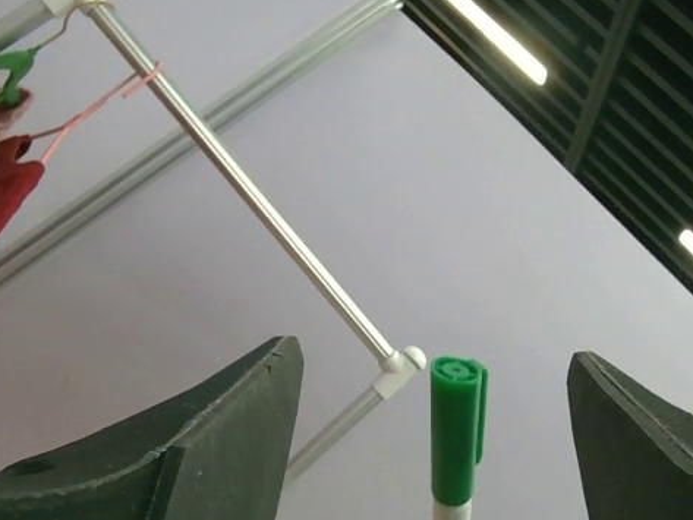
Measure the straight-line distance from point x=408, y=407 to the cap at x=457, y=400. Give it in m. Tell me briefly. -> Measured in 3D, the distance from point x=408, y=407 to the cap at x=457, y=400 is 0.696 m.
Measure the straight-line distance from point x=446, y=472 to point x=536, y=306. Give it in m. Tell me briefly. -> Measured in 3D, the distance from point x=446, y=472 to point x=536, y=306 is 0.712 m.
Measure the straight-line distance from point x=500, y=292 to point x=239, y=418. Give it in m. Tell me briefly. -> Measured in 3D, the distance from point x=500, y=292 to point x=239, y=418 is 0.760 m.
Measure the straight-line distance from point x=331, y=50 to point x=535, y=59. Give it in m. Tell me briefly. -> Measured in 3D, the distance from point x=331, y=50 to point x=535, y=59 is 1.953 m.
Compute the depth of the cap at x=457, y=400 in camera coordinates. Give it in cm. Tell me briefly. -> In this image, the depth of the cap at x=457, y=400 is roughly 13.6 cm.
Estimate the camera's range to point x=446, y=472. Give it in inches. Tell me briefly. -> The distance from the camera to point x=446, y=472 is 5.8 in.
